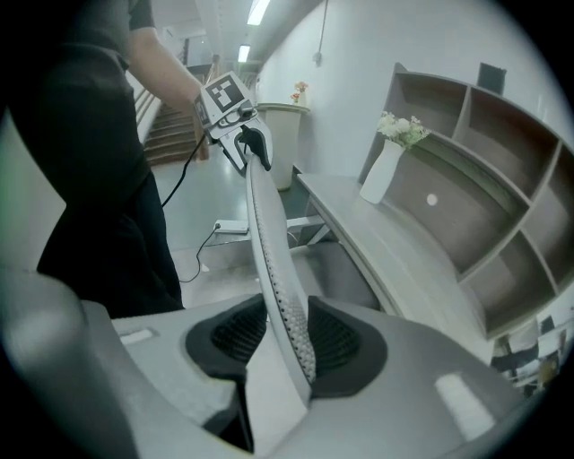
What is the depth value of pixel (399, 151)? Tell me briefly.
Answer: The camera sees pixel (399, 151) at a depth of 13.7in.
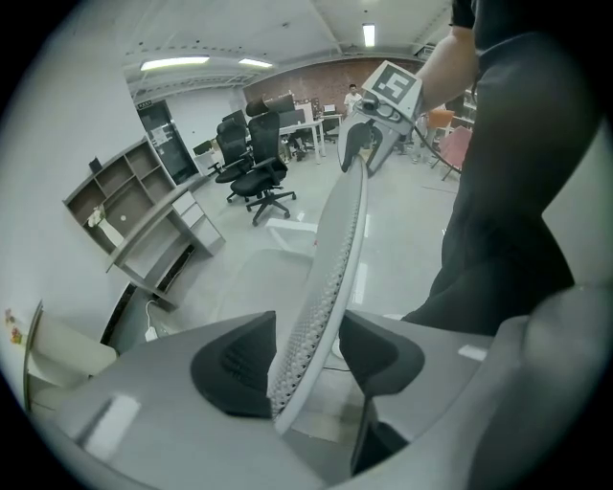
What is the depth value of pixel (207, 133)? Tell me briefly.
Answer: The camera sees pixel (207, 133) at a depth of 129.2in.
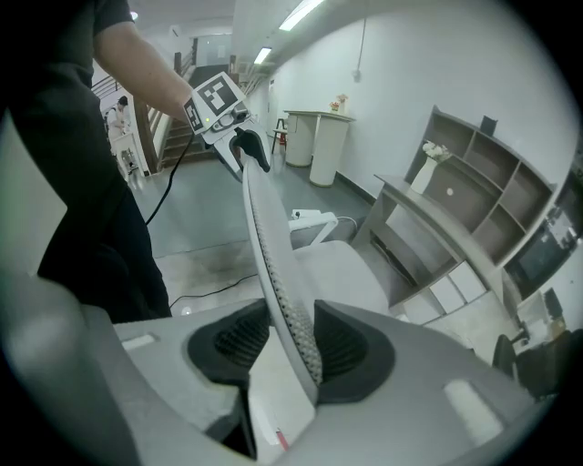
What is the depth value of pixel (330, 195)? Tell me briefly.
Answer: The camera sees pixel (330, 195) at a depth of 55.2in.
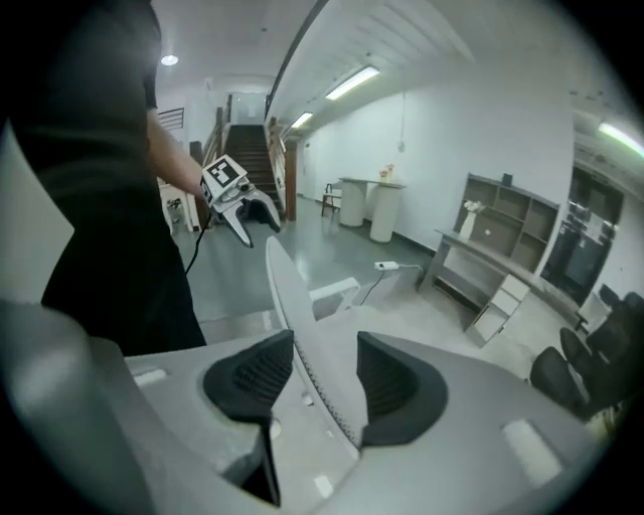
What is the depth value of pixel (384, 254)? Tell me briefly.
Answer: The camera sees pixel (384, 254) at a depth of 64.9in.
